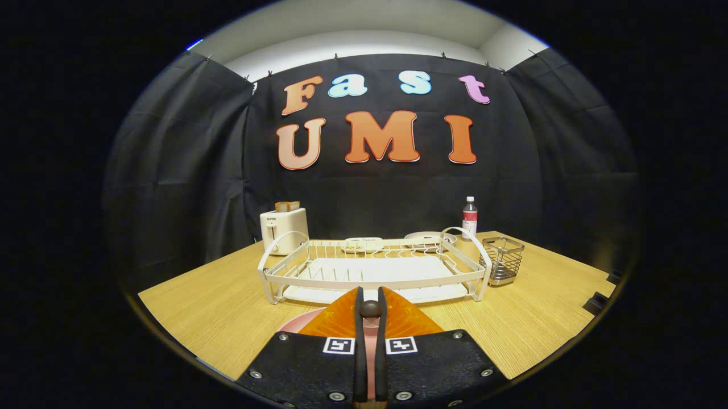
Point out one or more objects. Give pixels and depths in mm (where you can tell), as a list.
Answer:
- white toaster (283, 230)
- white dish rack (372, 271): 432 mm
- bottle (470, 217): 655 mm
- wooden table (215, 307)
- pink plate (293, 324)
- wire basket (503, 259)

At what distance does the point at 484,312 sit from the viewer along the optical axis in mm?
226

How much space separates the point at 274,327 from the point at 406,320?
0.255 m

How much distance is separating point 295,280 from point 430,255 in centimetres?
40.3

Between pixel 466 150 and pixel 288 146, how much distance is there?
94.1 cm

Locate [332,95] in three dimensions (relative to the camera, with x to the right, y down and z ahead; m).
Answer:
(-0.197, -0.754, 0.843)

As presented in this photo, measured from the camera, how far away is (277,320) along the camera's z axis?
23.5 centimetres

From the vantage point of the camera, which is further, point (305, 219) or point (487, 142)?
point (487, 142)

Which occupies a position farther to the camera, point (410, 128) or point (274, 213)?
point (410, 128)

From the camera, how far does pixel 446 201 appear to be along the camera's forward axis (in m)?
0.844

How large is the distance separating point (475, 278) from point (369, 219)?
65.5 cm

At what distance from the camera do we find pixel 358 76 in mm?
819

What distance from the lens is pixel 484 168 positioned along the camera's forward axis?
31.92 inches

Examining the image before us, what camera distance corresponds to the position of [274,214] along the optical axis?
0.574m

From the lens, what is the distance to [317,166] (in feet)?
2.900

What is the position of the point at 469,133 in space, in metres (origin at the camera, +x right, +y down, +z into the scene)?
(0.545, -0.482, 0.801)

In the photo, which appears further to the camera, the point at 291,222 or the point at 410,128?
the point at 410,128

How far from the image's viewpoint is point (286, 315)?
0.255 m
